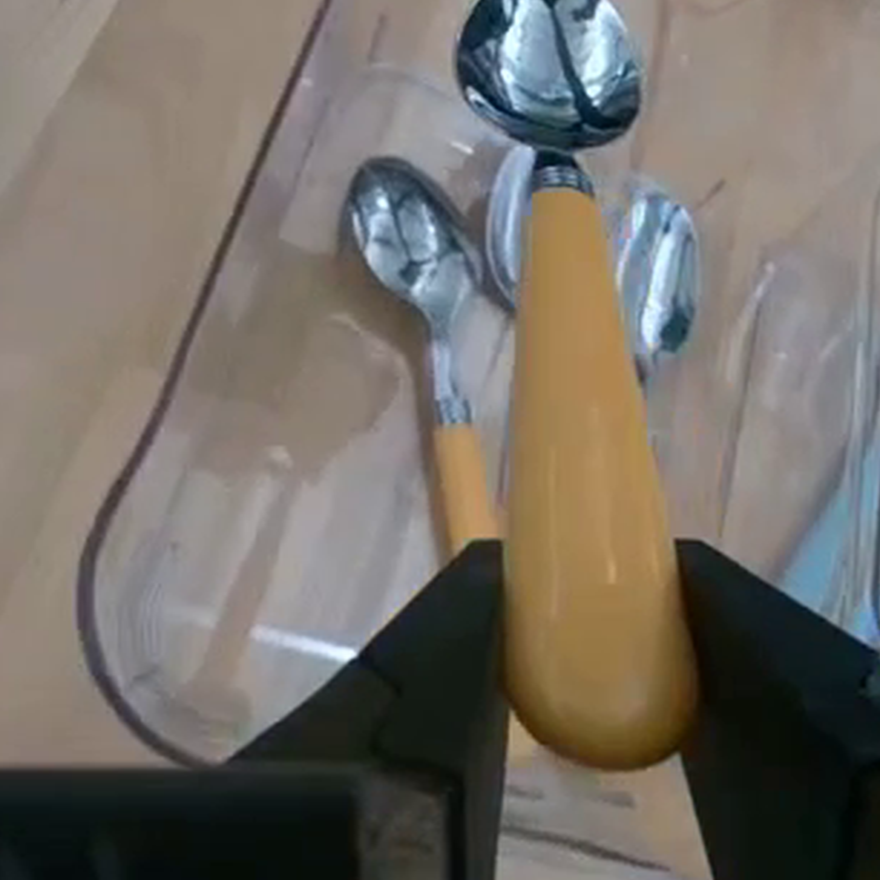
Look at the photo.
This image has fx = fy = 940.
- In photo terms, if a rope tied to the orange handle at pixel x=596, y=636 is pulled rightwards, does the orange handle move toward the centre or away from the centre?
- away from the centre
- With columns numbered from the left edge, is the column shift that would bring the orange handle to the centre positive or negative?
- negative
